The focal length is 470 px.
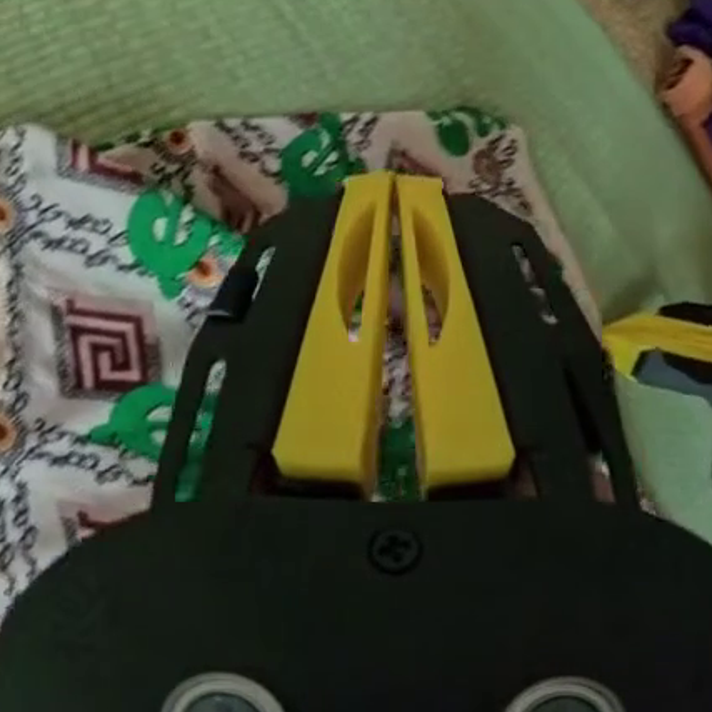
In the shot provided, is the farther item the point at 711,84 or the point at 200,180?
the point at 711,84

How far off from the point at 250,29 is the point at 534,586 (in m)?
0.259

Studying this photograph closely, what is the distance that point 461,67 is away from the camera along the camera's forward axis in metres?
0.257

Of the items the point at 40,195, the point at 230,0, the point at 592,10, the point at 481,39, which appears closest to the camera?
the point at 40,195

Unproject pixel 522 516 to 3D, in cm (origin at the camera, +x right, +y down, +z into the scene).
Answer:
(2.0, 2.1, 5.8)

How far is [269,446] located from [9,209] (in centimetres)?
15.4

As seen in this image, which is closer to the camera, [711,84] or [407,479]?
[407,479]

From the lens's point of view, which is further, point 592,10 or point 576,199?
point 592,10

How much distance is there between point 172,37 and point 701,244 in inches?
17.35

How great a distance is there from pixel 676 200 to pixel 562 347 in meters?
0.374

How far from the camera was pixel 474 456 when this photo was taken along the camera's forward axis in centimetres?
7.0

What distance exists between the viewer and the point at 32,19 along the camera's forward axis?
0.156m

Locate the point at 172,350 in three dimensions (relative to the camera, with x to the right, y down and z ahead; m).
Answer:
(-0.072, 0.001, 0.184)

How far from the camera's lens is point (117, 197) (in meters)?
0.174

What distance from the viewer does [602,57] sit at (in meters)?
0.332

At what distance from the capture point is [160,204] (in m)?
0.181

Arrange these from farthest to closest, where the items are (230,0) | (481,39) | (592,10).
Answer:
(592,10)
(481,39)
(230,0)

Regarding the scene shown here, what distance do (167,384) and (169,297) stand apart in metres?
0.034

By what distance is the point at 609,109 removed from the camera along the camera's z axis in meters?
0.318

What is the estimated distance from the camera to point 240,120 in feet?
0.636

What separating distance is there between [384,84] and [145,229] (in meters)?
0.155

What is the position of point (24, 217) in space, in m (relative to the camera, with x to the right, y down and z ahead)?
(-0.130, -0.043, 0.153)

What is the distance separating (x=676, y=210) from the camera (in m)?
0.335
